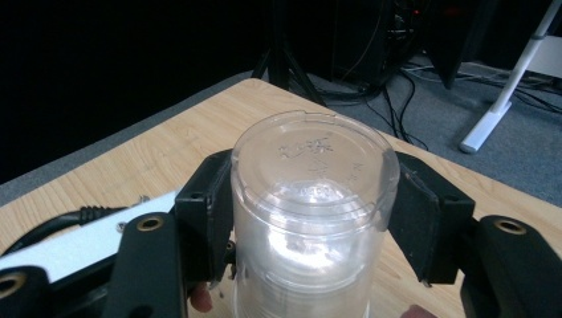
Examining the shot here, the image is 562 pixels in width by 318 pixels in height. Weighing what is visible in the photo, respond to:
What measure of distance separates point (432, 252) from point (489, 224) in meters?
0.01

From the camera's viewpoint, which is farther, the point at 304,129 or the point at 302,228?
the point at 304,129

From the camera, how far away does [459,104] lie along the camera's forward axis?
5.054ft

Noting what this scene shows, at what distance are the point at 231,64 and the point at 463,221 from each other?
5.361 ft

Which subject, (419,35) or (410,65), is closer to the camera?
(419,35)

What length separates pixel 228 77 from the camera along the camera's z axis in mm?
1606

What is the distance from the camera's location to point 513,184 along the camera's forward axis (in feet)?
3.67

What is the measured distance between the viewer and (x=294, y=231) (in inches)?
2.92

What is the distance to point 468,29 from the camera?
4.036 ft

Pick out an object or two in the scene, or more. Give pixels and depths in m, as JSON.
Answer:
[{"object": "outer cup", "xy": [312, 199], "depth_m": 0.078}]

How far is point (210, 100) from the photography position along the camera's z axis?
52.4 centimetres

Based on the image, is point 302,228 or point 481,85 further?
point 481,85

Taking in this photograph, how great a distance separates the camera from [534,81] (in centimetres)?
159.6

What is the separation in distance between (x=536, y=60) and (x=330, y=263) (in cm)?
163.7

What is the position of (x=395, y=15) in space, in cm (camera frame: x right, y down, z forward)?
(63.4, -78.8, 157.5)

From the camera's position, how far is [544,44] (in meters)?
1.18

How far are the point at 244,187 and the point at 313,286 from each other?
0.114 ft

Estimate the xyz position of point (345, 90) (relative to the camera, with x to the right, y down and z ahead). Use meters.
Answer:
(0.372, -0.388, 1.653)
